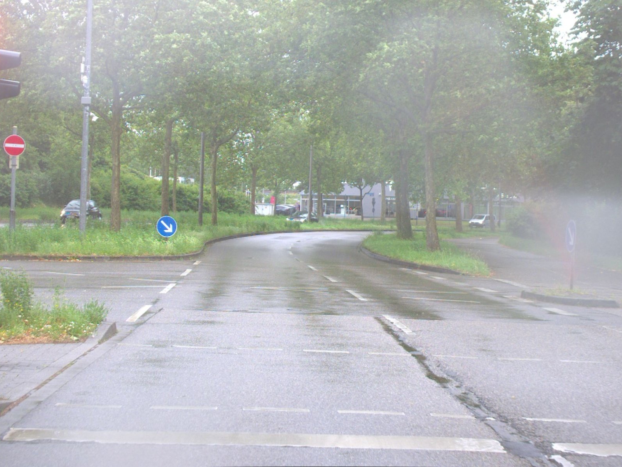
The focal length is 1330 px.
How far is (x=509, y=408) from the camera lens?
35.7 feet

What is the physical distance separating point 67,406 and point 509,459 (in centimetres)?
346

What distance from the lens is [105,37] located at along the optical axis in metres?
42.7

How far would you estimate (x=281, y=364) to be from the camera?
13120 mm

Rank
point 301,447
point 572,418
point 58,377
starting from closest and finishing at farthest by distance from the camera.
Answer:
point 301,447, point 572,418, point 58,377

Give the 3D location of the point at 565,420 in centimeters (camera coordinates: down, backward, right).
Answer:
(144, -1036, 198)

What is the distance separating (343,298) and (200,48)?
25792 millimetres

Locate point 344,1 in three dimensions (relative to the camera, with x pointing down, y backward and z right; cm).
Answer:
(-763, -4417, 111)

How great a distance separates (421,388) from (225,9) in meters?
32.8

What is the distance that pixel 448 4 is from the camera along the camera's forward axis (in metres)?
44.2

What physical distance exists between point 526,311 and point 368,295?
3589 mm

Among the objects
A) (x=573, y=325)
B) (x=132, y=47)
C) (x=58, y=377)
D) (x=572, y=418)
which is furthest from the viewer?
(x=132, y=47)

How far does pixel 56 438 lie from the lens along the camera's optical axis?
8690mm

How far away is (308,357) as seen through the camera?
44.7ft

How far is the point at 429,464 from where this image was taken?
8.25m

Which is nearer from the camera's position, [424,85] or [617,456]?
[617,456]

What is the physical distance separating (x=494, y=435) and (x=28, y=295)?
7539mm

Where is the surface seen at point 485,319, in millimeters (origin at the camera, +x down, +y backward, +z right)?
(1266, -19680, 2576)

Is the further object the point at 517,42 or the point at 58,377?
the point at 517,42

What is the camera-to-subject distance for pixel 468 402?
11.1 meters

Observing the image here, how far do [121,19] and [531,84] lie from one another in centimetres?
1519

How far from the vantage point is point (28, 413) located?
9633 millimetres
